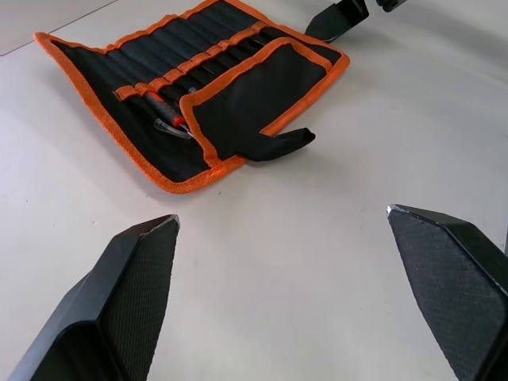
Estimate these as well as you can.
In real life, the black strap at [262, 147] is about 5.4 cm long.
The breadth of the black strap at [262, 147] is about 1.6 cm.
